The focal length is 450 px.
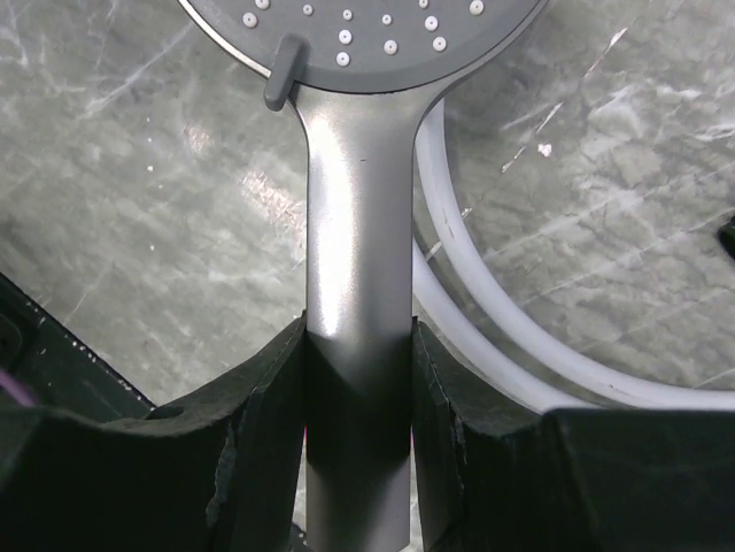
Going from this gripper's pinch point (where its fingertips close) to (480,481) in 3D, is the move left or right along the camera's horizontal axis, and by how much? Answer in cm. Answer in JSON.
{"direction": "right", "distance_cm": 1.8}

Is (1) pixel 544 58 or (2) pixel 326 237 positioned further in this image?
(1) pixel 544 58

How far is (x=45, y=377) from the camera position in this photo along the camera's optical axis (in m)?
0.285

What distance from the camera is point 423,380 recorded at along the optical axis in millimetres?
99

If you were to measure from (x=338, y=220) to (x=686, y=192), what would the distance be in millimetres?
178

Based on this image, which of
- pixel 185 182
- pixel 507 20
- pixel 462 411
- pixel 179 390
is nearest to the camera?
pixel 462 411

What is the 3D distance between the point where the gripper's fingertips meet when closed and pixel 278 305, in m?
0.114

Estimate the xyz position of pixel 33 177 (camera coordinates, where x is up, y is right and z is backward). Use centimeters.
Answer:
(5.7, -20.2, -26.3)

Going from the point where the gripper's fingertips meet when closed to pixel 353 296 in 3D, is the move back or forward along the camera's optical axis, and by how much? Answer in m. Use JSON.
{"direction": "back", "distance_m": 0.025}

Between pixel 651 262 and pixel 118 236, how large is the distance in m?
0.287

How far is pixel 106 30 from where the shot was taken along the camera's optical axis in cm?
24.0

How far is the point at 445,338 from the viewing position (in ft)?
0.781

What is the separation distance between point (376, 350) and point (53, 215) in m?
0.244

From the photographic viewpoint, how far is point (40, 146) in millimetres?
259

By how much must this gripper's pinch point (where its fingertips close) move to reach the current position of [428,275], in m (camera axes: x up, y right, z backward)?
(0.018, 0.032, -0.083)

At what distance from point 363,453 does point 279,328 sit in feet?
0.456

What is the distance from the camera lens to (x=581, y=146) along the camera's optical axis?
0.212 meters

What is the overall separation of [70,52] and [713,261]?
13.77 inches

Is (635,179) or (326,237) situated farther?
(635,179)

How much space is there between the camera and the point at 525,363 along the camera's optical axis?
0.235 m

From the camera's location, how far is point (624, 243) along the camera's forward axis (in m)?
0.217

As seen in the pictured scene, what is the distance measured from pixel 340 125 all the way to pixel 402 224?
1.24 inches

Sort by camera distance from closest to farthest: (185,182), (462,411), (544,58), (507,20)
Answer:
(462,411) < (507,20) < (544,58) < (185,182)

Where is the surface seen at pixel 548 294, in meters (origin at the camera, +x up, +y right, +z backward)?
(-0.011, 0.087, -0.227)

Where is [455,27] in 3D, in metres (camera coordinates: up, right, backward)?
(0.064, 0.021, -0.116)

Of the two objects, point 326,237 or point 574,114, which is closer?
point 326,237

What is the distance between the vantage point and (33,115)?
0.840 feet
